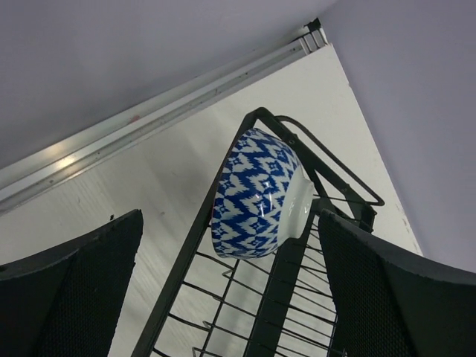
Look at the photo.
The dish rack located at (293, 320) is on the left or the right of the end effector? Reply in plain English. With the gripper as reference, the dish rack located at (293, 320) sits to the right.
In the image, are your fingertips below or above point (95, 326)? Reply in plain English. In the image, the fingertips are above point (95, 326).
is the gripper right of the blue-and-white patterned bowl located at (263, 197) no
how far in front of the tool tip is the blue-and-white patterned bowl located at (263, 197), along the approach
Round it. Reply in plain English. Projected onto the approach axis, the distance from the fingertips to the blue-and-white patterned bowl located at (263, 197) comes to 5 centimetres.
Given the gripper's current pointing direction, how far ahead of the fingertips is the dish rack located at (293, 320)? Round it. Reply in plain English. The fingertips would come level with the dish rack located at (293, 320) after a forward move of 4 centimetres.
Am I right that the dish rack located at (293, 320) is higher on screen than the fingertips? No.
